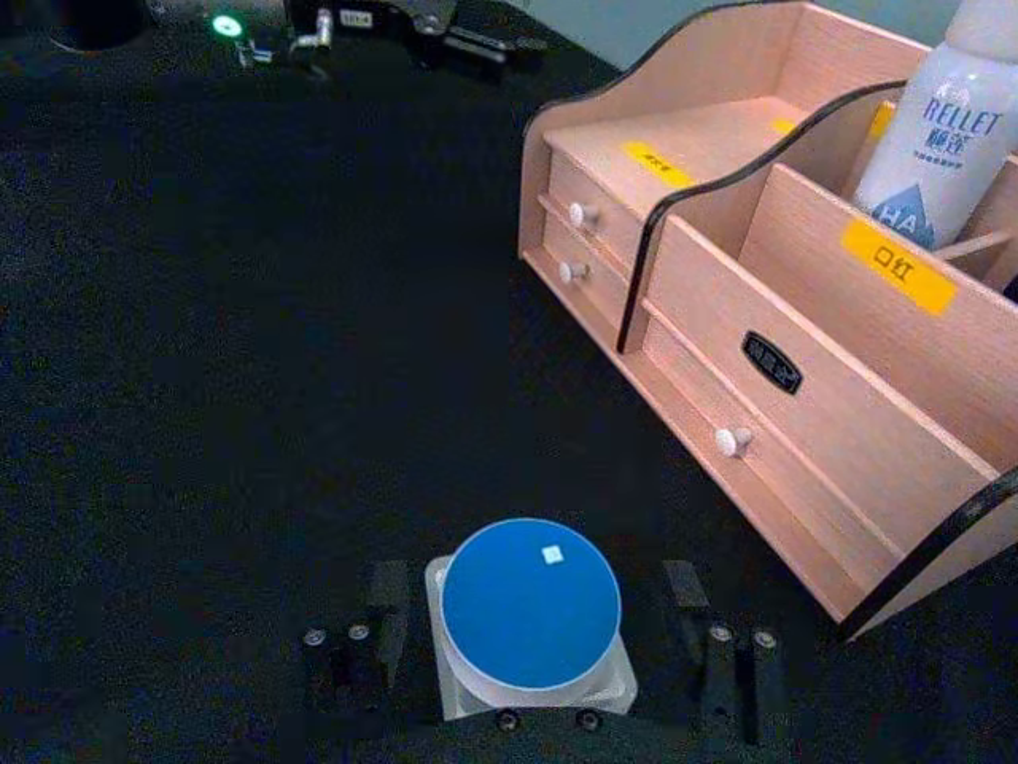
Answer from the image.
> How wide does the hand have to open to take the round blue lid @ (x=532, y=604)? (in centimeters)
Around 5.2 centimeters
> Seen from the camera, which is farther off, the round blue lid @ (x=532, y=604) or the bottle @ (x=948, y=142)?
The bottle
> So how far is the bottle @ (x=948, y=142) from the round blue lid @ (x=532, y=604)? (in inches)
Around 8.8 inches
